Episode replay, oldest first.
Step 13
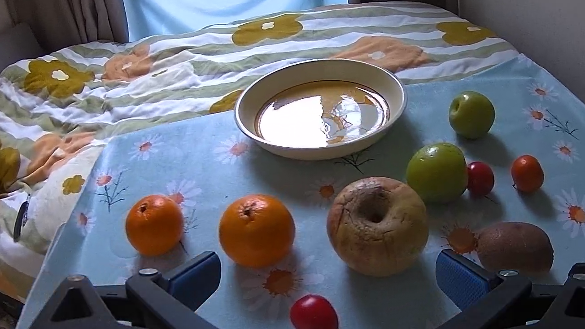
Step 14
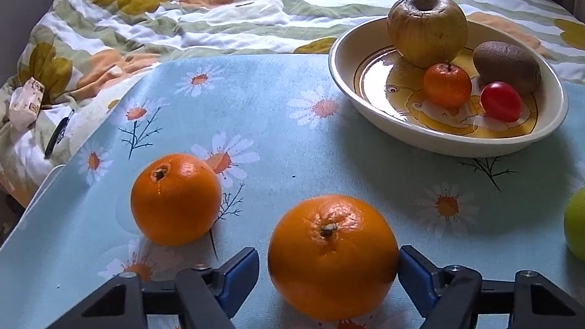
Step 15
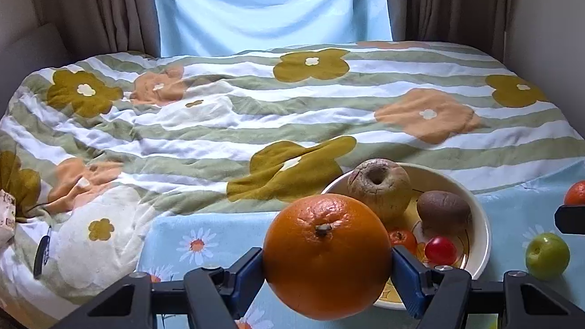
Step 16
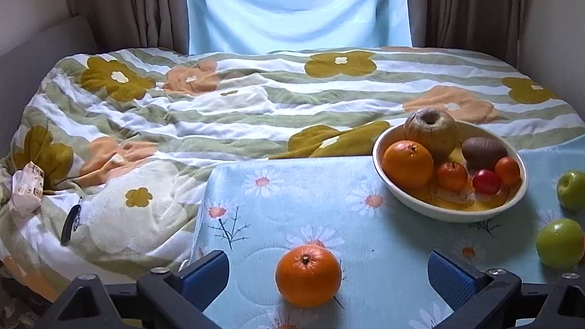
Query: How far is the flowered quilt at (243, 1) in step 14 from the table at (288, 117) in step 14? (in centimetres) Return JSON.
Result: {"estimate_cm": 88.9}
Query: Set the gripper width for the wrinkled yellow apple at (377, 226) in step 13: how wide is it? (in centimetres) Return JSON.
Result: {"estimate_cm": 7.0}
